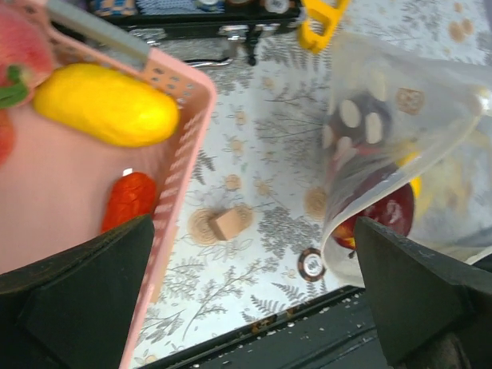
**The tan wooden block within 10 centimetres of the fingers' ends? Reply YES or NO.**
NO

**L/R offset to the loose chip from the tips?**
6.7 centimetres to the right

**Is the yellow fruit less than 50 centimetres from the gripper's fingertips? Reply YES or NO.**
YES

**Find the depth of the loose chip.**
roughly 41.2 centimetres

